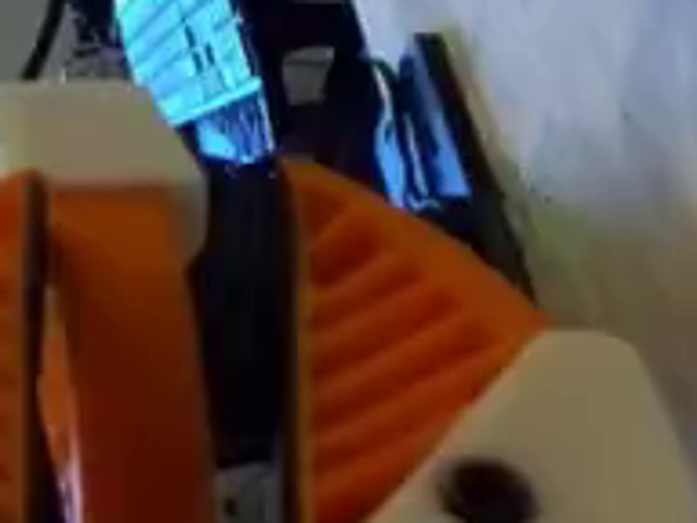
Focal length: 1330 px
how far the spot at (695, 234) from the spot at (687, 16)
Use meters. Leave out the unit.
0.054
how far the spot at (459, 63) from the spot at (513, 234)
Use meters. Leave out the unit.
0.073
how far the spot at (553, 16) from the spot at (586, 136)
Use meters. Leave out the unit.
0.041
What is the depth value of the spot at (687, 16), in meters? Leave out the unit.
0.339
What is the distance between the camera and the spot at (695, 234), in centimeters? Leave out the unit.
34.5
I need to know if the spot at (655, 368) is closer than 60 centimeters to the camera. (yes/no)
yes
